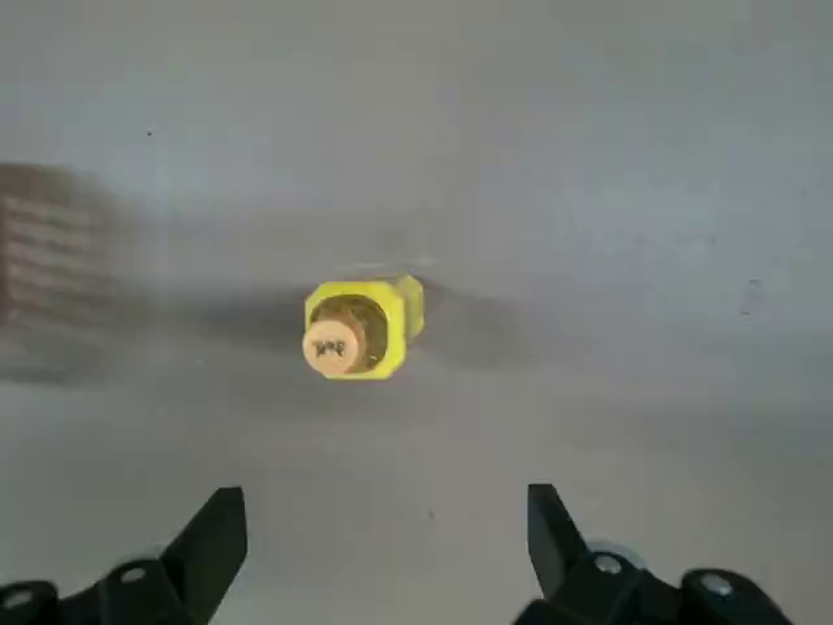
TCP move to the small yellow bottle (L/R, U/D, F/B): 0.9 inches to the left, 1.4 inches up, 5.1 inches forward
